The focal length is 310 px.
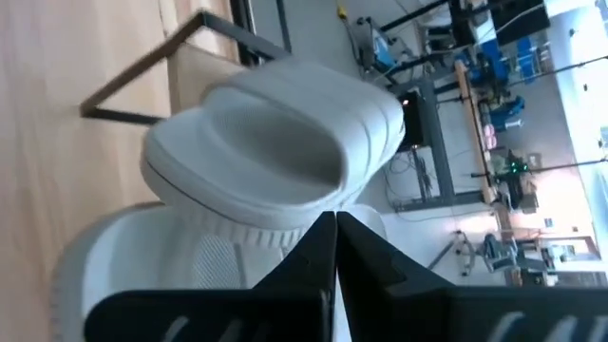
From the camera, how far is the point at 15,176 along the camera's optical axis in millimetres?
230

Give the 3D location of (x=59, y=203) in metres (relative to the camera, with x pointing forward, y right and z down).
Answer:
(0.248, -0.205, 0.026)

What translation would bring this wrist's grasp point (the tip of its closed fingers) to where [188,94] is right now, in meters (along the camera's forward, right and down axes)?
(0.082, -0.087, -0.067)

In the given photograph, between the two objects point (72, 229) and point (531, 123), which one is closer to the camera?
point (72, 229)

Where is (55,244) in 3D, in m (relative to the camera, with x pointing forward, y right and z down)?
(0.241, -0.202, 0.058)

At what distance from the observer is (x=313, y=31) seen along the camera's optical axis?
2.441 m

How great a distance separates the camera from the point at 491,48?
9.457 feet

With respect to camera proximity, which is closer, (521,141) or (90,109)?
(90,109)

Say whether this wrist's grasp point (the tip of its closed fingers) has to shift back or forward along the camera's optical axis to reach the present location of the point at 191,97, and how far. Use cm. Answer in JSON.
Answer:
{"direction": "forward", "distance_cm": 8.3}

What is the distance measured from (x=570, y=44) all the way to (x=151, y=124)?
4400mm

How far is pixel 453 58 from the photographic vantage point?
2929 mm

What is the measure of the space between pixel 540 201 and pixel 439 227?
1190 mm

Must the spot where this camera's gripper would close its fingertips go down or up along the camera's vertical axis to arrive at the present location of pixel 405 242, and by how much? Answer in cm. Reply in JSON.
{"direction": "down", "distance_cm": 65.9}

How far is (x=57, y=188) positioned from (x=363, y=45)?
3.334 metres

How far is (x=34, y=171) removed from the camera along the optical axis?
240 mm

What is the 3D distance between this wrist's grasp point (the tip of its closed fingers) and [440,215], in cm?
417.1

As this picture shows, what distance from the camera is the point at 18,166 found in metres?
0.233

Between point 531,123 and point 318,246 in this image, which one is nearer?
point 318,246

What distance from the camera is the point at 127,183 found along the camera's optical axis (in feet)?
0.964

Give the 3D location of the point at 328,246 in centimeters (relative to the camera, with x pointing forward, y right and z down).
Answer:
(7.6, 0.4, 1.9)

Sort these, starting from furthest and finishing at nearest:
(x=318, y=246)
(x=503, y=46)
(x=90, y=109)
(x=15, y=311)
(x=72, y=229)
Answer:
(x=503, y=46), (x=90, y=109), (x=72, y=229), (x=15, y=311), (x=318, y=246)

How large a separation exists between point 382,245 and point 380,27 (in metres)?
3.873

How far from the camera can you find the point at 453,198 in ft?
9.352

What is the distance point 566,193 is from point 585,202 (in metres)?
0.198

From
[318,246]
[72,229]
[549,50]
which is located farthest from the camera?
[549,50]

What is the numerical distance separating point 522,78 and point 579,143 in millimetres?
937

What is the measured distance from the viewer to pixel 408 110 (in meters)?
2.752
